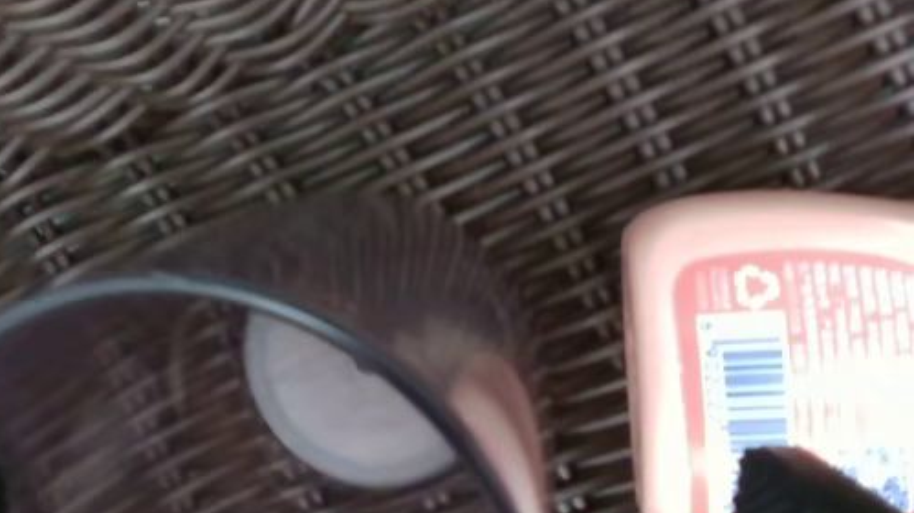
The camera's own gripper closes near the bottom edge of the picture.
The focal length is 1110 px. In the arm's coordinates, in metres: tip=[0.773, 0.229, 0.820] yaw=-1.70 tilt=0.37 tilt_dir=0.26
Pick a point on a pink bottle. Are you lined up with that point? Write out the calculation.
Pink bottle: at (768, 360)
Spot straight below the gripper: (417, 356)
Error right in the image ≈ 0.052 m
Error up in the image ≈ 0.008 m
Image right, in the arm's axes = (cos(yaw), sin(yaw)) = (cos(-1.70), sin(-1.70)) = (-0.129, -0.992)
Image up, in the arm's axes = (-sin(yaw), cos(yaw)) = (0.992, -0.129)
Move = error right × image right + error up × image up = 0.052 × (-0.129, -0.992) + 0.008 × (0.992, -0.129) = (0.001, -0.053) m
New position = tip + move = (0.773, 0.229) + (0.001, -0.053) = (0.774, 0.176) m
Distance to move = √(0.001² + (-0.053)²) = 0.053 m
Lined up (within 0.02 m)? 0.053 ≥ 0.02, so no
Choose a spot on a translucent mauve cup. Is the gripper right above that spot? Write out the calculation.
Translucent mauve cup: at (239, 468)
Spot straight below the gripper: (417, 356)
Error right in the image ≈ -0.034 m
Error up in the image ≈ -0.021 m
Image right, in the arm's axes = (cos(yaw), sin(yaw)) = (cos(-1.70), sin(-1.70)) = (-0.129, -0.992)
Image up, in the arm's axes = (-sin(yaw), cos(yaw)) = (0.992, -0.129)
Move = error right × image right + error up × image up = -0.034 × (-0.129, -0.992) + (-0.021) × (0.992, -0.129) = (-0.016, 0.036) m
New position = tip + move = (0.773, 0.229) + (-0.016, 0.036) = (0.757, 0.265) m
Distance to move = √((-0.016)² + 0.036²) = 0.039 m
Lined up (within 0.02 m)? 0.039 ≥ 0.02, so no
